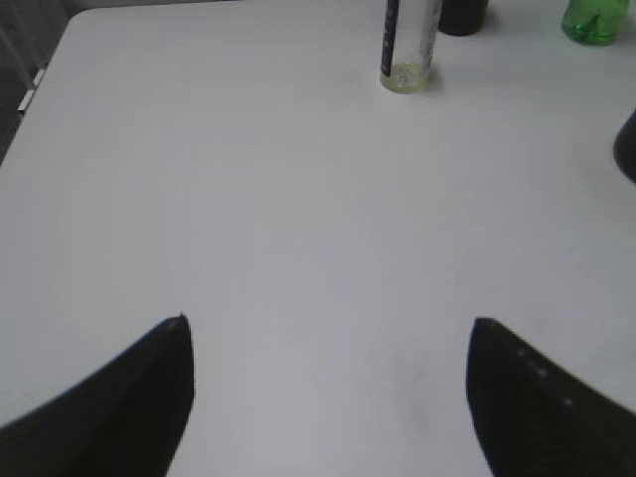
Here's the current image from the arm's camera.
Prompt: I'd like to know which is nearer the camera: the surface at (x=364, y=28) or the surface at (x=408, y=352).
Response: the surface at (x=408, y=352)

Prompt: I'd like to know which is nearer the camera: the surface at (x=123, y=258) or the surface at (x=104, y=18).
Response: the surface at (x=123, y=258)

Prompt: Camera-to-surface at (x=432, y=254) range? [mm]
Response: 351 mm

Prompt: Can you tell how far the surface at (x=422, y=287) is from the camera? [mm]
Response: 336 mm

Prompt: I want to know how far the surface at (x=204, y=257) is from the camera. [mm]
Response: 363 mm

